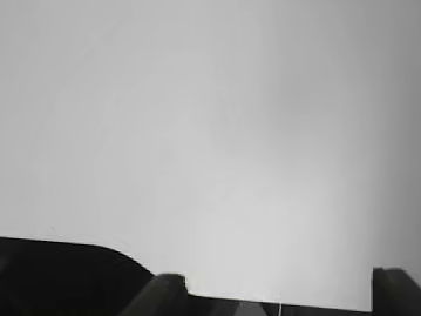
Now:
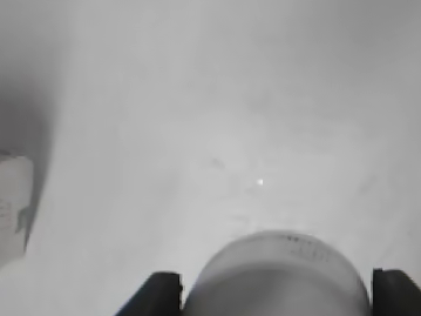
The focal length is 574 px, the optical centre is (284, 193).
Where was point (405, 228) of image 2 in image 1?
out of view
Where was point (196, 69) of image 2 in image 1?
out of view
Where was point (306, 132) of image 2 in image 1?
out of view
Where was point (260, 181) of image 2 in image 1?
out of view
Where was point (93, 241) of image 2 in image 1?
out of view
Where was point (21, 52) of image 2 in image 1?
out of view
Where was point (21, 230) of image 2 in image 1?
out of view
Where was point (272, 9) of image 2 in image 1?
out of view
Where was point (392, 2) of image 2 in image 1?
out of view
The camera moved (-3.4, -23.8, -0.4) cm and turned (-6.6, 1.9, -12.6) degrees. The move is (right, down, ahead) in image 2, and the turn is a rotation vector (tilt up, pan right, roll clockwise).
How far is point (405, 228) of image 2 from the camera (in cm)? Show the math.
In image 1: out of view, so can't triangulate
Depth: about 25.9 cm
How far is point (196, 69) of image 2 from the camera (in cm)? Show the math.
In image 1: out of view, so can't triangulate
Depth: about 24.7 cm
